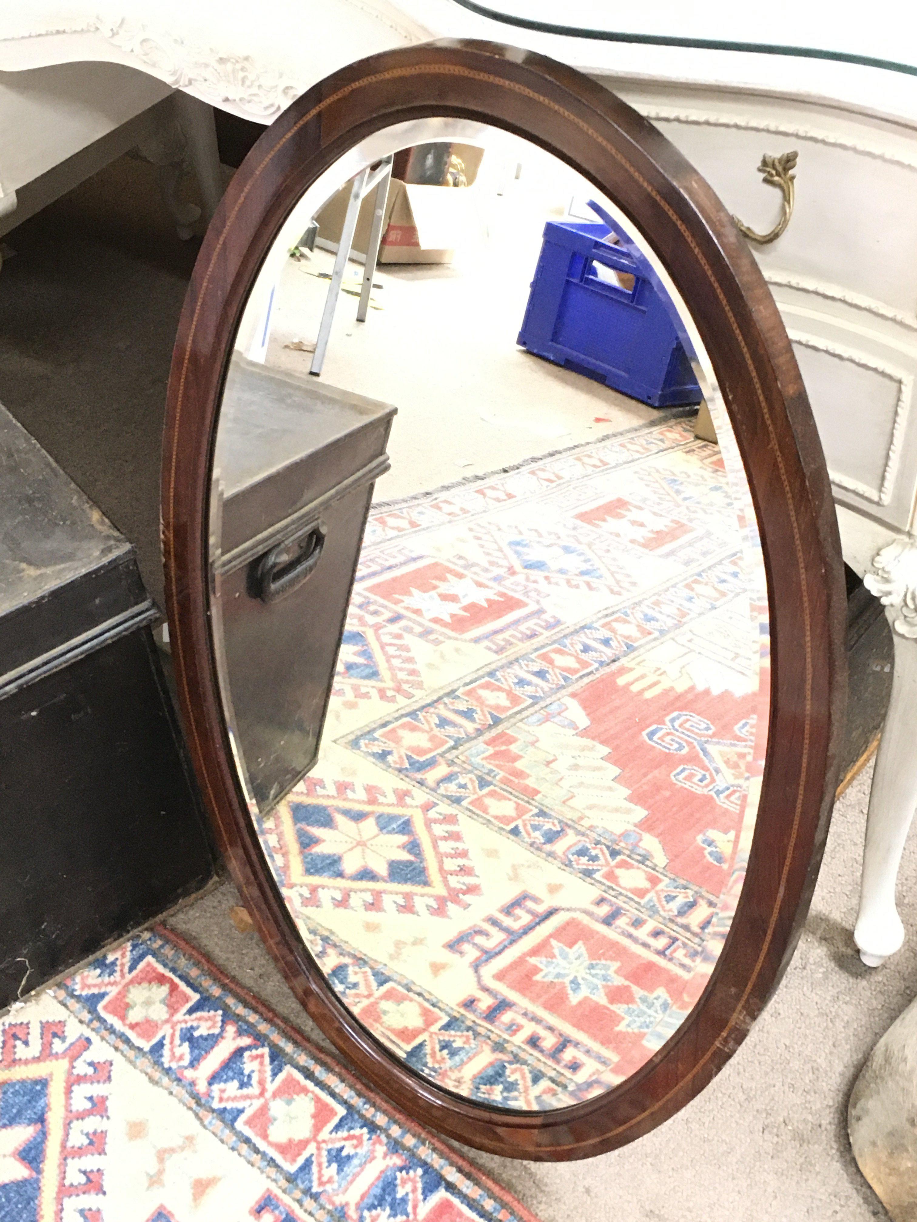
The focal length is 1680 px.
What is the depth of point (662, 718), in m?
1.409
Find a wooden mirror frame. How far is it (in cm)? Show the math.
Position in the image: (770, 478)
Edges: (445, 42), (642, 1128)
Span in pixels = √((642 - 445)² + (1128 - 42)²) = 1104 px
True span ≈ 81.0 cm
Depth = focal length × true span / span in pixels = 1680 × 81.0 / 1104 = 123.3 cm
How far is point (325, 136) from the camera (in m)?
1.315
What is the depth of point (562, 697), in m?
1.493
